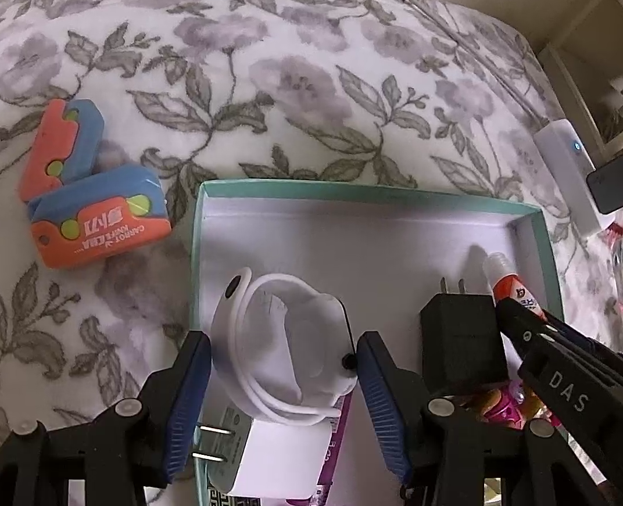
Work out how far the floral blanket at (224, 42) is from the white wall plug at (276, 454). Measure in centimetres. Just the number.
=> 26.2
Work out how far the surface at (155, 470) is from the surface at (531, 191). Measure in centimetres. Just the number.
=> 32.4
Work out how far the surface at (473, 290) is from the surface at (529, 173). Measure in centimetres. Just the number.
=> 14.6
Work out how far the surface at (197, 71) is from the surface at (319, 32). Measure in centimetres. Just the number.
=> 11.3
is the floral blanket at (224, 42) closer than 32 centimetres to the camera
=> Yes.
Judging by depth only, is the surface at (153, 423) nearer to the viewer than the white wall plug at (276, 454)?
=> Yes.
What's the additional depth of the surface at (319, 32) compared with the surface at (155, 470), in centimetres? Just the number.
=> 19.4
